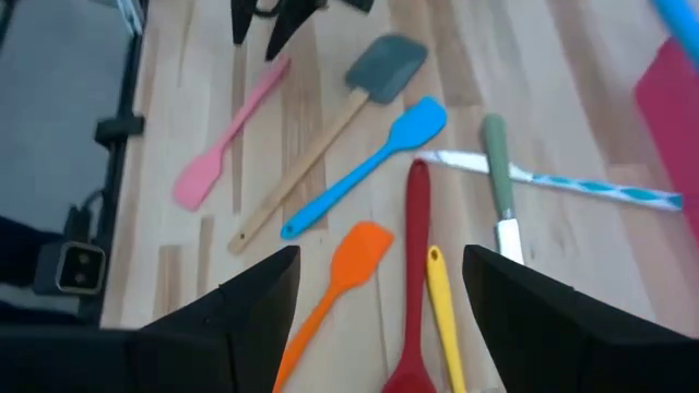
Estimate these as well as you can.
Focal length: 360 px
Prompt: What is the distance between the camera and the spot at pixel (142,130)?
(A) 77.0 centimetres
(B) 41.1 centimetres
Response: B

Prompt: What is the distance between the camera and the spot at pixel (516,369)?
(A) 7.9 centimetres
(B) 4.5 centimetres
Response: A

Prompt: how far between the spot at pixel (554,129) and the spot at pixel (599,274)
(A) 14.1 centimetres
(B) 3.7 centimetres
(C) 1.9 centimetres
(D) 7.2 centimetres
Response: A

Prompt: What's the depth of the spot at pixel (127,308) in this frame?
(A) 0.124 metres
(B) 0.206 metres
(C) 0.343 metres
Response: C

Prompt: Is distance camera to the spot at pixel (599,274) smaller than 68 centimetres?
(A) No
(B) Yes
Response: B

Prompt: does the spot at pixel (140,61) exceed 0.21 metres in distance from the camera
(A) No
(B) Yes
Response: B

